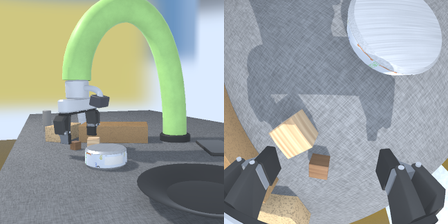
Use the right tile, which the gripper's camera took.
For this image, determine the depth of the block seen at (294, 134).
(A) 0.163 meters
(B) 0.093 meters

B

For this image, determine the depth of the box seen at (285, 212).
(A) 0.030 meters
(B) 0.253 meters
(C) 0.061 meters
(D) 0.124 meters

D

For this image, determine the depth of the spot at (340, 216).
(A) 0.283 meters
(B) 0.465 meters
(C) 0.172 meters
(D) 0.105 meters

C

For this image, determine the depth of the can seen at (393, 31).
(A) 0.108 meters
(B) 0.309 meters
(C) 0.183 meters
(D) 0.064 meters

D

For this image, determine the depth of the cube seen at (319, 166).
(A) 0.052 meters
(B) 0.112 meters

B

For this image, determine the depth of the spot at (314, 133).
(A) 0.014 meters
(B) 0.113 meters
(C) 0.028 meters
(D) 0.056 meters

B

